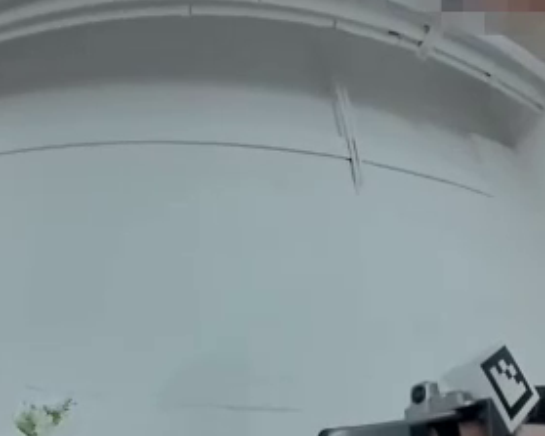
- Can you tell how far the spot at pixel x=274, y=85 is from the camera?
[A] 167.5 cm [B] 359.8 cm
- A
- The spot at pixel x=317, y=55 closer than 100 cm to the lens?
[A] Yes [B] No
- B
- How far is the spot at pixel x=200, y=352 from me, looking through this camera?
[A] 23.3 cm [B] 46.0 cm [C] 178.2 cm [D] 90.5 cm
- D
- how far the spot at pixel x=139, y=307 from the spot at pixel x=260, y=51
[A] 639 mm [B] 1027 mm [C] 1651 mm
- C
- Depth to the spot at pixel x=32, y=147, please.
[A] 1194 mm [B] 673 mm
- A
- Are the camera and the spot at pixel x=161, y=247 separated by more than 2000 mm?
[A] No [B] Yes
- A
